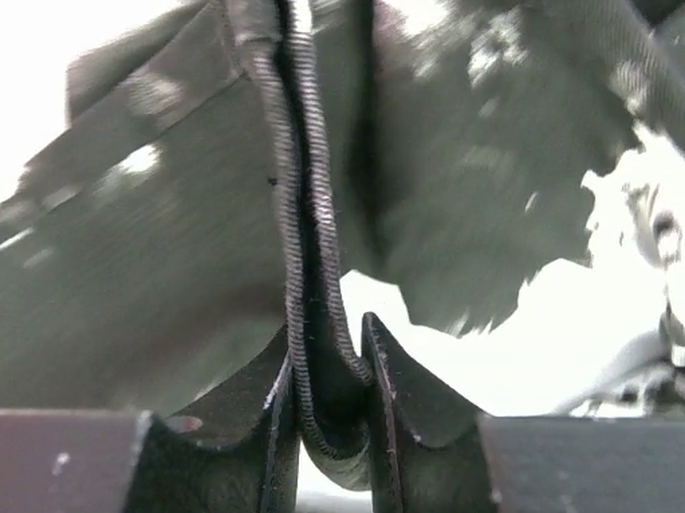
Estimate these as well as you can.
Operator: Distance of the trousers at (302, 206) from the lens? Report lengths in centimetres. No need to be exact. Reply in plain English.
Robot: The trousers at (302, 206) has a depth from the camera of 12 centimeters.
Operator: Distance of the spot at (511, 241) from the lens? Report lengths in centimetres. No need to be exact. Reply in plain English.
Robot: The spot at (511, 241) has a depth from the camera of 21 centimeters.
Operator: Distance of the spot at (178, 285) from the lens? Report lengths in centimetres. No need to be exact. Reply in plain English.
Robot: The spot at (178, 285) has a depth from the camera of 19 centimeters.
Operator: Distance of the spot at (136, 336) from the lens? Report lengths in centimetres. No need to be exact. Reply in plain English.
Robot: The spot at (136, 336) has a depth from the camera of 19 centimeters.
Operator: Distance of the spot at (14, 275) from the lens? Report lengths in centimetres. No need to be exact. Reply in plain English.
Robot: The spot at (14, 275) has a depth from the camera of 18 centimeters.
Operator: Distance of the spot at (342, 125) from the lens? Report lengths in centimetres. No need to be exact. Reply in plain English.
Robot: The spot at (342, 125) has a depth from the camera of 18 centimeters.
